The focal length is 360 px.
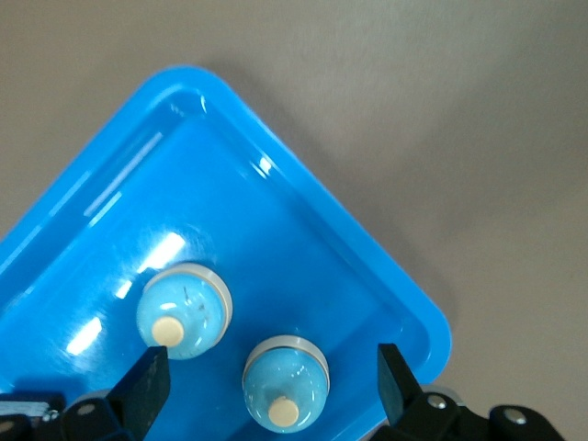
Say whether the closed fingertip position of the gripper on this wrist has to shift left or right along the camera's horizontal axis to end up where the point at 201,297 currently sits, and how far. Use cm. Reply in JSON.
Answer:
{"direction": "left", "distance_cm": 5.1}

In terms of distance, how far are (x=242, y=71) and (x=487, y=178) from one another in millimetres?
185

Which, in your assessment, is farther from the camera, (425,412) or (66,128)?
(66,128)

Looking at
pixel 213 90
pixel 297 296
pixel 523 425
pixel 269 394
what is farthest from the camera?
pixel 297 296

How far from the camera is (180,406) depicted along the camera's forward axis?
281mm

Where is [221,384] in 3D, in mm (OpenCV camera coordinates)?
(-58, 127, 277)

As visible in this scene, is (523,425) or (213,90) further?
(213,90)

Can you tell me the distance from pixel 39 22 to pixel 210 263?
19.9cm

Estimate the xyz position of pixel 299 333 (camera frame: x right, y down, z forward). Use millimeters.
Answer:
(3, 84, 268)

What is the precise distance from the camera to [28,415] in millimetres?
262

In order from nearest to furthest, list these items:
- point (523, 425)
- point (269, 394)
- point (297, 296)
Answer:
point (523, 425) < point (269, 394) < point (297, 296)

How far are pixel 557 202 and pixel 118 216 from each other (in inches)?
12.29

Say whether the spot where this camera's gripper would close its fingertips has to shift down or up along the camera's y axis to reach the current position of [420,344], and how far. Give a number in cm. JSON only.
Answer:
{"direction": "down", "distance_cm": 2.3}

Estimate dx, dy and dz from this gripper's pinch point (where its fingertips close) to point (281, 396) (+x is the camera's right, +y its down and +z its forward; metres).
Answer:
(0.001, 0.056, 0.072)

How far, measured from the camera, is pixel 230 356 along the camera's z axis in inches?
10.74

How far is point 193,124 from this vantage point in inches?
9.54

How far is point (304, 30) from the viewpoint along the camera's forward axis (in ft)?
0.767

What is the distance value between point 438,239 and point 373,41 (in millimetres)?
143

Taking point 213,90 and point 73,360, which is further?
point 73,360

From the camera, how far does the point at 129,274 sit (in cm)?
26.3

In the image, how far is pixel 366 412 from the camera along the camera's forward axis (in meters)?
0.245

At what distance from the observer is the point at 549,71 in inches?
9.17

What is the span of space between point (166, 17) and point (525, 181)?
269 mm

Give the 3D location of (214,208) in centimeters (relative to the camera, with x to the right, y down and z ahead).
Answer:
(-5.8, -1.0, 25.3)

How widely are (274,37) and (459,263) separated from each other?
0.204 m

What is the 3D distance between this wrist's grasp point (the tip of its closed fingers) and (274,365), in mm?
87

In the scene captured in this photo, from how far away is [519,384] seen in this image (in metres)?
0.272
